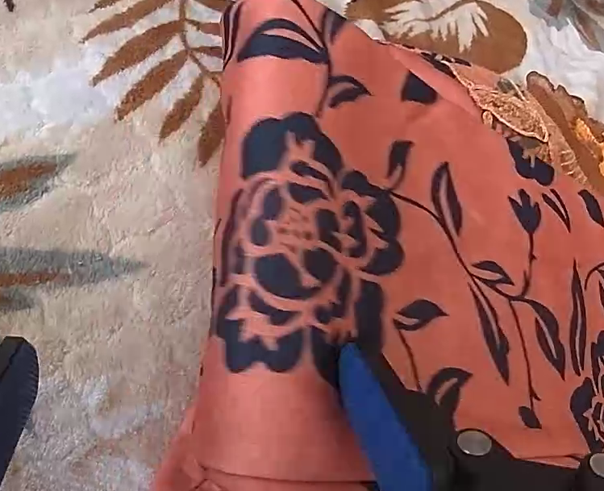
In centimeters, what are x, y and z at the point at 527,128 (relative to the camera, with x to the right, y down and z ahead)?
(12.2, -5.8, 23.7)

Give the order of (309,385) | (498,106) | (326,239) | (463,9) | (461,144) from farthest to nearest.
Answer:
(463,9), (498,106), (461,144), (326,239), (309,385)

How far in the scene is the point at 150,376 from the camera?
15.2 centimetres

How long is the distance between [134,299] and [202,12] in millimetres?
146

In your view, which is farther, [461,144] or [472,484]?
[461,144]

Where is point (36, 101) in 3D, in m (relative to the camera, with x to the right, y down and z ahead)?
(-0.105, -0.058, 0.173)

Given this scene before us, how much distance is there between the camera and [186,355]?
0.160 m

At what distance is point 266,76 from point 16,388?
11.8cm

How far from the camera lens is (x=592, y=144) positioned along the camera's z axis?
273mm

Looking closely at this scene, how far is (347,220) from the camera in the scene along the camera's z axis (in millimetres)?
147

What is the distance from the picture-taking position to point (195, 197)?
18.3cm

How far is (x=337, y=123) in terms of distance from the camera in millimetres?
162

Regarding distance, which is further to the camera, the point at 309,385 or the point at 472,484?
the point at 309,385

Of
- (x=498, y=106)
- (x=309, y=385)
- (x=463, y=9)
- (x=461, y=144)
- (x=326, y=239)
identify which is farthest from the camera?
(x=463, y=9)

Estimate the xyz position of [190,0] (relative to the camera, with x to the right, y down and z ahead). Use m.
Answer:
(-0.051, -0.122, 0.220)

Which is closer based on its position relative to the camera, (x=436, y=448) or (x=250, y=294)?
(x=436, y=448)

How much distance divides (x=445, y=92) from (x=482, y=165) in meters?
0.056

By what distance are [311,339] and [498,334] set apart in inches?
2.95

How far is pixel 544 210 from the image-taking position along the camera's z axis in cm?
18.8

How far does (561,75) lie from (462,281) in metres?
0.252

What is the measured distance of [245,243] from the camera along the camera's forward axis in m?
0.128

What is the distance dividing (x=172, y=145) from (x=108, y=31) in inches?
2.67

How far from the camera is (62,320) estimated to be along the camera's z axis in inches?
5.81
